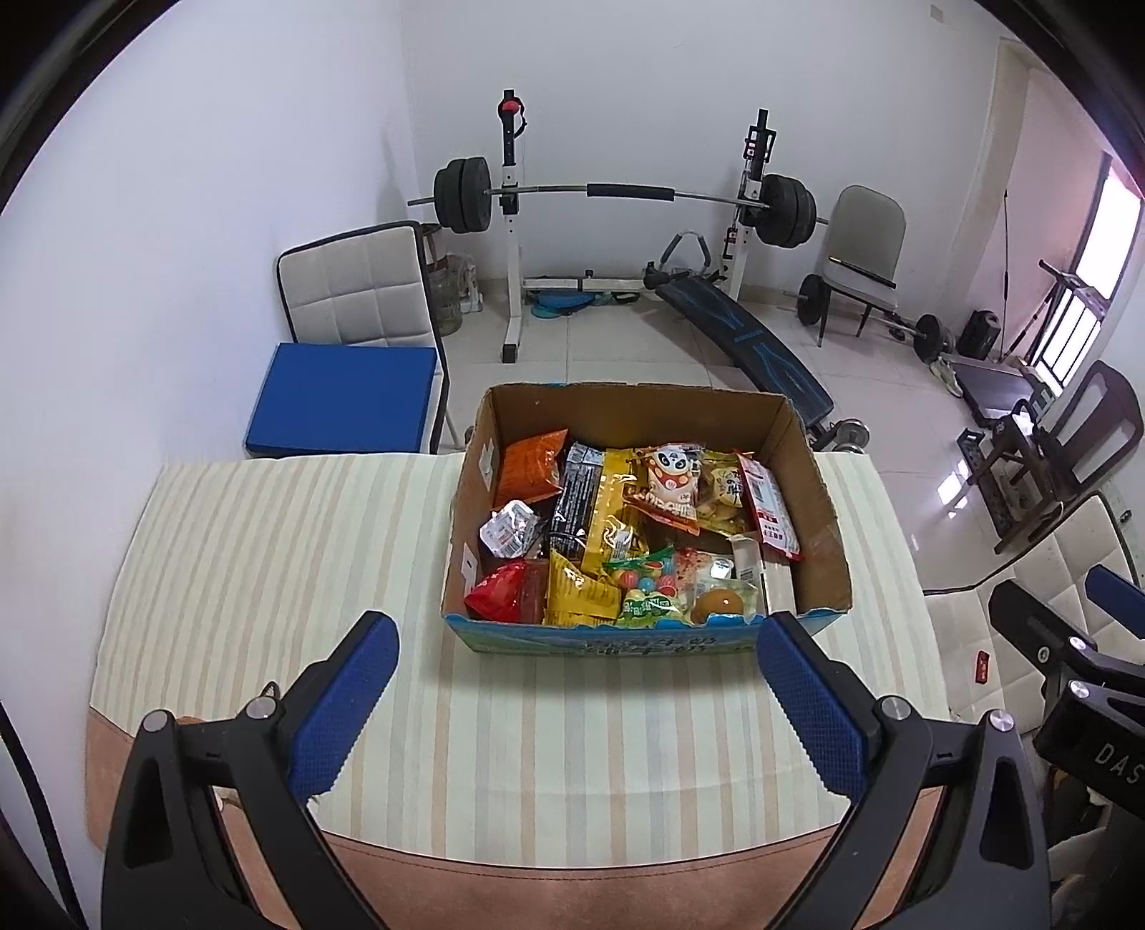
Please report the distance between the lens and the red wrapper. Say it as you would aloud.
Three hundred sixty-four millimetres.

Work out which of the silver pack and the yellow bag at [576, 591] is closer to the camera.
The yellow bag.

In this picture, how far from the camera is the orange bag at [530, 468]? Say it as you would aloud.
Four hundred thirty-six millimetres.

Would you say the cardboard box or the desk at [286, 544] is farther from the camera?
The desk.

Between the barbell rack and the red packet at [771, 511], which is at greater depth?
The barbell rack.

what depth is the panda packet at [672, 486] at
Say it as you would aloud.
Four hundred nine millimetres.

